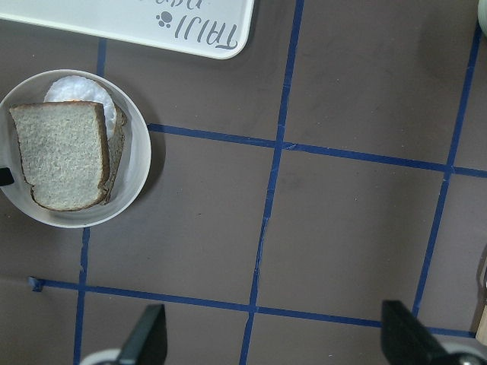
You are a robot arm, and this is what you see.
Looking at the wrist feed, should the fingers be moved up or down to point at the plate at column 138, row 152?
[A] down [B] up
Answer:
B
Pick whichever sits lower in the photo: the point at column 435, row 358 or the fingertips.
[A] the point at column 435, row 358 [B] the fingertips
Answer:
A
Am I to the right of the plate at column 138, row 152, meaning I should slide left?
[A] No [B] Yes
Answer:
B
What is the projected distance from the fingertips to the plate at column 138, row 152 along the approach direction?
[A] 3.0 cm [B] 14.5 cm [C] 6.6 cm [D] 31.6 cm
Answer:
D
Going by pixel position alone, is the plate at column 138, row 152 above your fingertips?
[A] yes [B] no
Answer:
A
